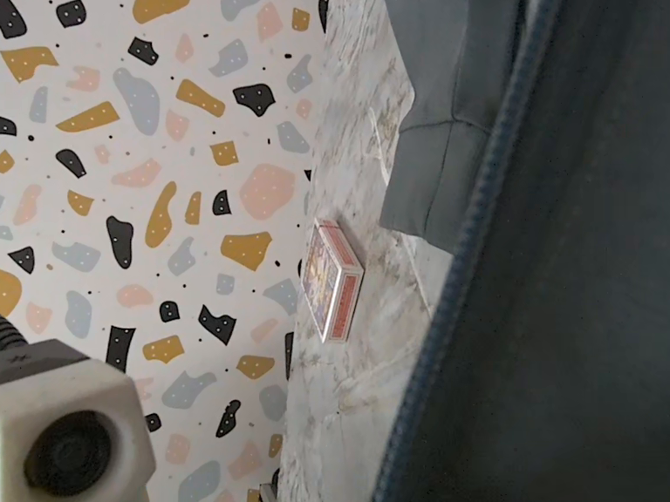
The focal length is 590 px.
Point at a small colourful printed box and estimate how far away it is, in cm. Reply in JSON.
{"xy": [334, 270], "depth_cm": 42.1}
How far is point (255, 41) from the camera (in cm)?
61.6
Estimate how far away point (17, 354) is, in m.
0.138
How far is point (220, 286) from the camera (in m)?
0.634
